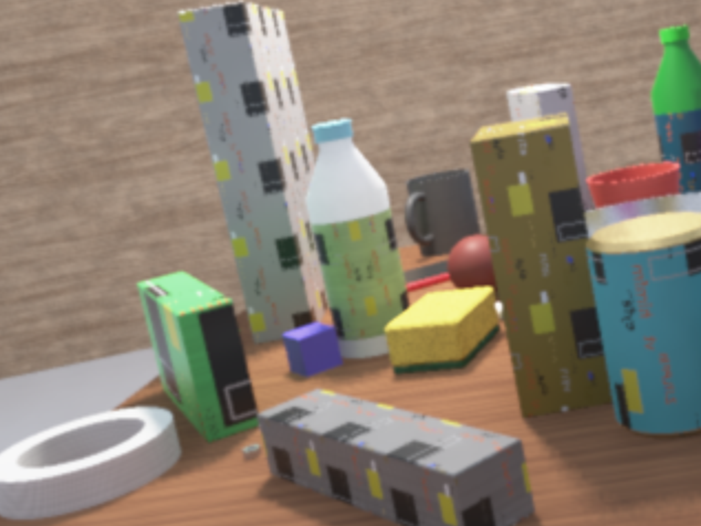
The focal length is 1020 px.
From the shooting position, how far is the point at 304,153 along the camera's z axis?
1.058m

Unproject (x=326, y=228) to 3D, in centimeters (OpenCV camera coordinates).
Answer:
(-1.7, -2.7, 81.3)

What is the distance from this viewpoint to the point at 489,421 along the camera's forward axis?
62.2 cm

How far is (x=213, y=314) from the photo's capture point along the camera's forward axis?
70.2 cm

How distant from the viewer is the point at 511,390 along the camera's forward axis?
667 millimetres

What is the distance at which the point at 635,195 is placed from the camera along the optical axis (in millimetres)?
857

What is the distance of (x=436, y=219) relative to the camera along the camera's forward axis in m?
1.162

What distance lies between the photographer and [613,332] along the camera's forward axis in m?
0.533

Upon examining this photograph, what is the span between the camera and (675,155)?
3.268ft

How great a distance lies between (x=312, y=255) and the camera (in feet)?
3.291
